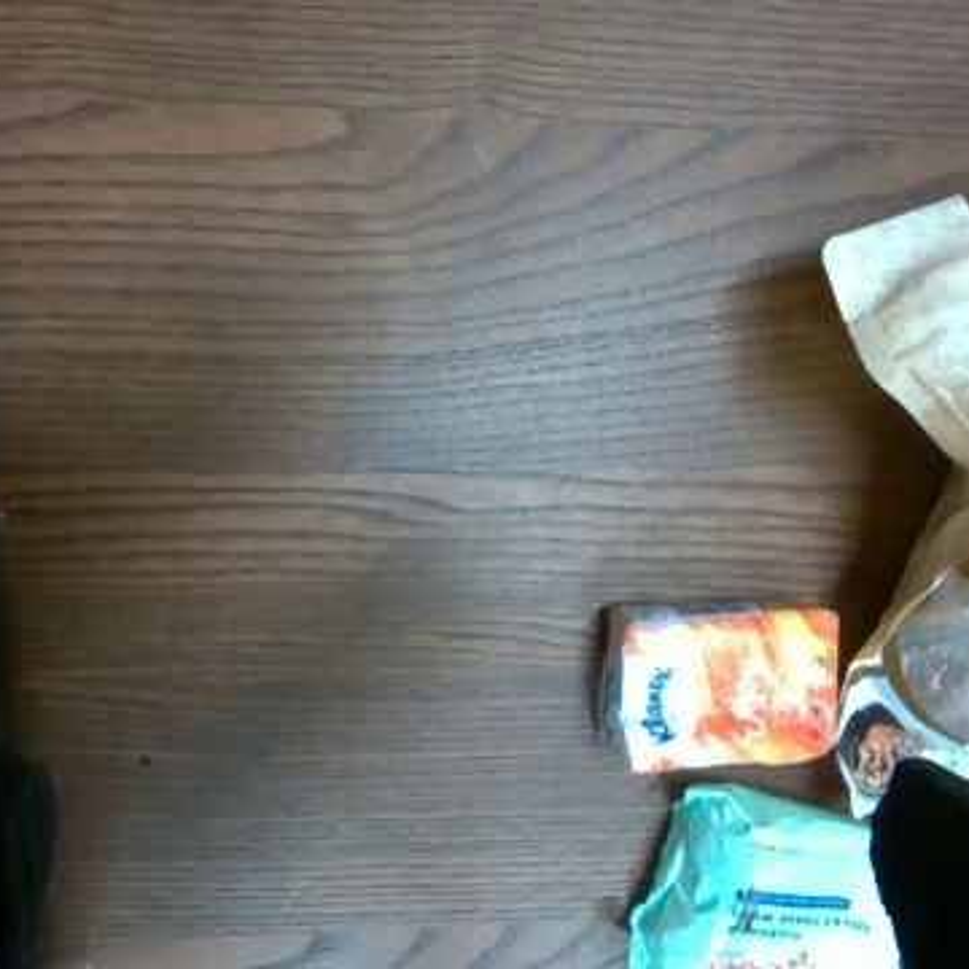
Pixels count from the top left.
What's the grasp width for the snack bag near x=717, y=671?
It's about 5.4 centimetres across.
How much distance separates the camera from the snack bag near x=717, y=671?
Its depth is about 29.0 centimetres.
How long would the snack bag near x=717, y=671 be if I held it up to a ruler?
7.9 centimetres end to end.
